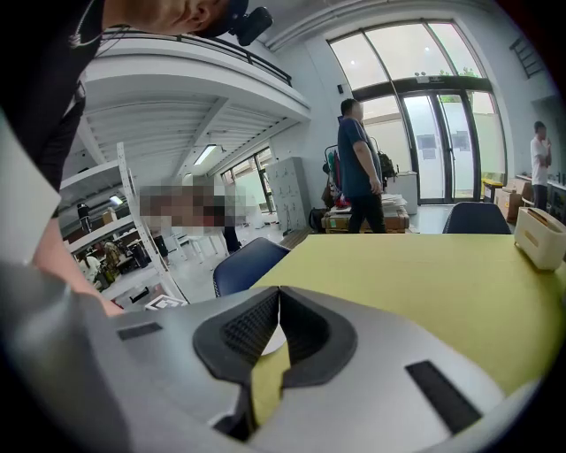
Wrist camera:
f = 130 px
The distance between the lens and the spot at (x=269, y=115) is 2.5 m.
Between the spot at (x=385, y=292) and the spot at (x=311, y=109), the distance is 3.6 m.
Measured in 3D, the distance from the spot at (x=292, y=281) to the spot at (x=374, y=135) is 3.3 m.
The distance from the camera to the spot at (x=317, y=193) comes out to 3.2 m.
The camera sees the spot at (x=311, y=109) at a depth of 2.5 m.
